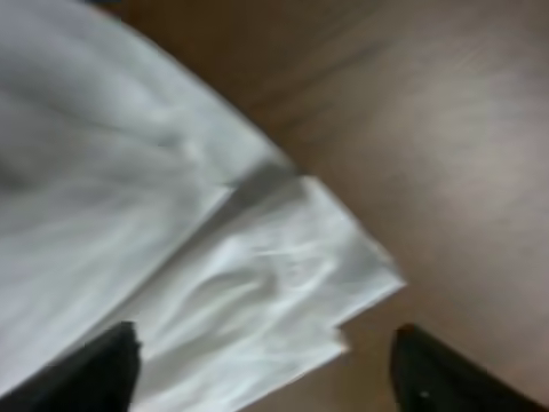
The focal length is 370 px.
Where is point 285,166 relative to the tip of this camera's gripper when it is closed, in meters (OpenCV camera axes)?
(0.007, -0.050, 0.053)

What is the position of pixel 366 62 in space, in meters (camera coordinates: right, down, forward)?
(0.033, -0.052, 0.135)

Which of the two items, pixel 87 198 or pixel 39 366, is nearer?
pixel 87 198

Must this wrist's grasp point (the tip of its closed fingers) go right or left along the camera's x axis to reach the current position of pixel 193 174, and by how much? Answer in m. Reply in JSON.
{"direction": "left", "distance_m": 0.028}

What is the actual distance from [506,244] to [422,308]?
0.054 metres

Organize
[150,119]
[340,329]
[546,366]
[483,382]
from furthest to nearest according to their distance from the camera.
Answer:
[546,366], [340,329], [150,119], [483,382]

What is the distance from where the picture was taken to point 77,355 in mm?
71

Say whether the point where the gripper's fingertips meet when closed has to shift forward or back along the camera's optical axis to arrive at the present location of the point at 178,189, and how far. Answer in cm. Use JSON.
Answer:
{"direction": "forward", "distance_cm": 4.6}

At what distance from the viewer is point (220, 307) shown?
0.553 feet

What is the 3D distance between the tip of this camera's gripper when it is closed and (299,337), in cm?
10.6

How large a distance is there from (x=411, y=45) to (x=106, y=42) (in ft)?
0.344

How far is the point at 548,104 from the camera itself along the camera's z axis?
6.20 inches

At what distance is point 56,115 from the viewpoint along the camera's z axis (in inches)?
4.87

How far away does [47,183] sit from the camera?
0.133m

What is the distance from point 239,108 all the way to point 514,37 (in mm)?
107

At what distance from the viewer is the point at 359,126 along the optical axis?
0.146m

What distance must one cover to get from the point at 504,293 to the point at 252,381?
14.8 cm

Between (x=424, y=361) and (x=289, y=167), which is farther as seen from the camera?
(x=289, y=167)

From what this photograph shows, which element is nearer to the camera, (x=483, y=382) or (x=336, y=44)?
(x=483, y=382)

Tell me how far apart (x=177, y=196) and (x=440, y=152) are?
0.110 m

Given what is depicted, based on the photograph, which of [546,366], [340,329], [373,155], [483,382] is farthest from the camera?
[546,366]

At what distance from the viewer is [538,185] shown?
17.7 centimetres

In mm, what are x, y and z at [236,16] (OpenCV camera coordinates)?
(-12, -62, 119)

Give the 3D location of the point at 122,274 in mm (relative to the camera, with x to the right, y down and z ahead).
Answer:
(-62, 28, 151)

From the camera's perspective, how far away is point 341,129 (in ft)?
0.475

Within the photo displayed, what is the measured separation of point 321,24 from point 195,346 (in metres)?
0.146

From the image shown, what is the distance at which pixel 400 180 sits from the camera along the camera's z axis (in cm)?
16.1
